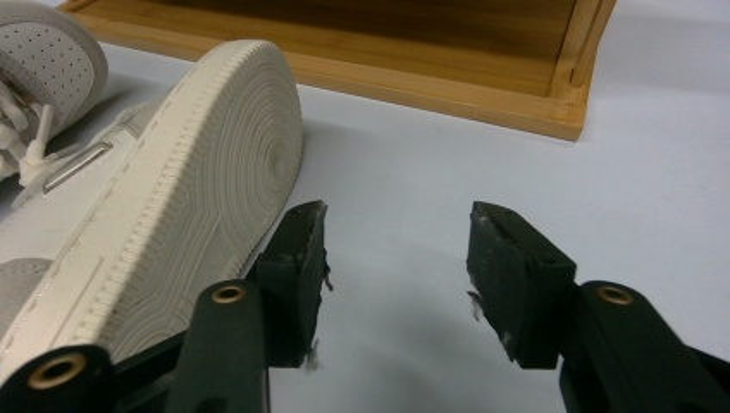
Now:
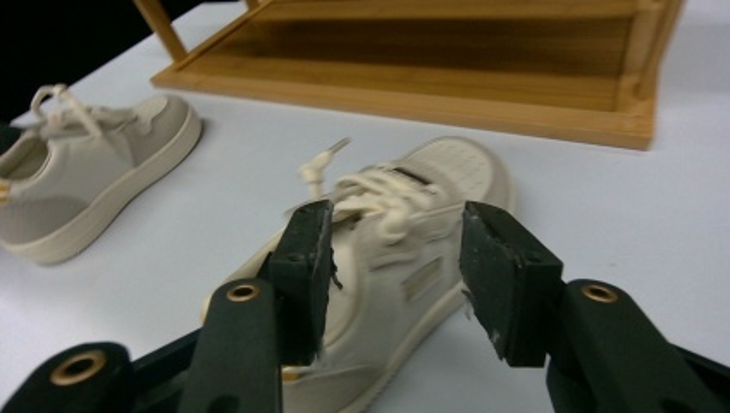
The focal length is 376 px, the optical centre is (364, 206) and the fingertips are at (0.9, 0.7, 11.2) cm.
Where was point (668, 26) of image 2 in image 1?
[607, 13]
